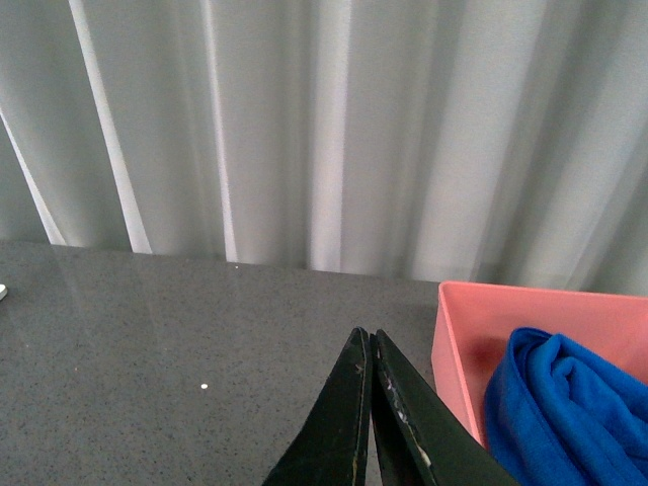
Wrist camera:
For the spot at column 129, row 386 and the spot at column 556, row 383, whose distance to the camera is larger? the spot at column 129, row 386
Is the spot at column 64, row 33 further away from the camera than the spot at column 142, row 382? yes
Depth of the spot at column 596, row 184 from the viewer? 19.9 in
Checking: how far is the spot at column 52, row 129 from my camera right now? 22.7 in
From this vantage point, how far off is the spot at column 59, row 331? 20.2 in
